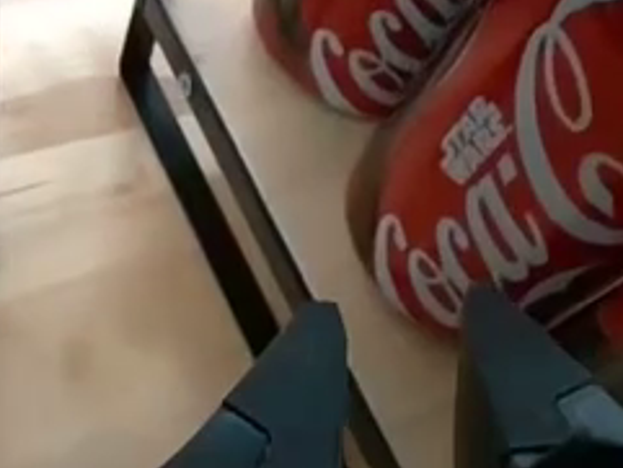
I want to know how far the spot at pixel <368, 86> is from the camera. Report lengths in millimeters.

215 mm

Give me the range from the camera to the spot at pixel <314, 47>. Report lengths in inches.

8.5 in

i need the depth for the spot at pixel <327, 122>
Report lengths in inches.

9.0 in

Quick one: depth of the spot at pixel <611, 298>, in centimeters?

15.5 cm

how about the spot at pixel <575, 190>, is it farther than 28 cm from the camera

nope

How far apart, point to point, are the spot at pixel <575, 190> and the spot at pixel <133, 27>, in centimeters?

15.9 cm

